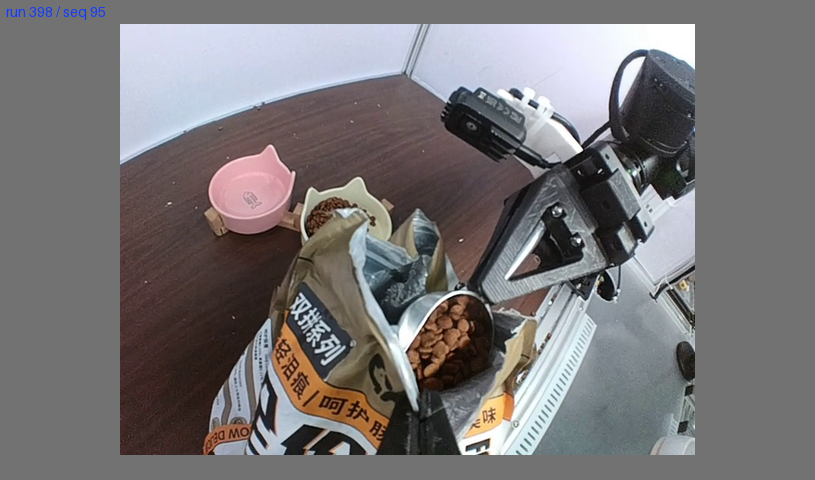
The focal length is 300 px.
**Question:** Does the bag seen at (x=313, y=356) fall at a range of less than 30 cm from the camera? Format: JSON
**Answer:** {"value": true}

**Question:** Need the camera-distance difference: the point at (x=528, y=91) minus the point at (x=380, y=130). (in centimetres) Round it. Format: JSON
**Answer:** {"value_cm": -47}

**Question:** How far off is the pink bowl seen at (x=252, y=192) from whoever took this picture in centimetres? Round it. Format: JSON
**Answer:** {"value_cm": 41}

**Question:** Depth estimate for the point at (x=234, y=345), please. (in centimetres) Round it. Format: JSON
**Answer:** {"value_cm": 32}

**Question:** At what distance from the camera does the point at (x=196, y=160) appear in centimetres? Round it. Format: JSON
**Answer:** {"value_cm": 44}

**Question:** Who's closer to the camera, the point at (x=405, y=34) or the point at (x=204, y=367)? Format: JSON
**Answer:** {"value": "point at (x=204, y=367)"}

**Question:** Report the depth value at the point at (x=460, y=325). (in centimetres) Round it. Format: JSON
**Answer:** {"value_cm": 15}

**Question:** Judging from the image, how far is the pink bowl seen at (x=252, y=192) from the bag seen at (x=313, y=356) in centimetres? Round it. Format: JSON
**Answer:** {"value_cm": 39}

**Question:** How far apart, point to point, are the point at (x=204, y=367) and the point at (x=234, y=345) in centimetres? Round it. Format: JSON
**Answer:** {"value_cm": 5}

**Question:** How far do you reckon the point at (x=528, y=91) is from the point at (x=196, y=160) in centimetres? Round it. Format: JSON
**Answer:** {"value_cm": 55}

